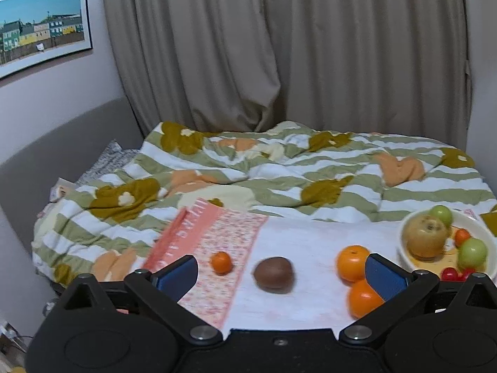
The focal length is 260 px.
the kiwi, width
A. 0.040 m B. 0.064 m
B
Depth estimate for the kiwi, please.
A. 0.078 m B. 0.171 m C. 0.035 m D. 0.375 m
D
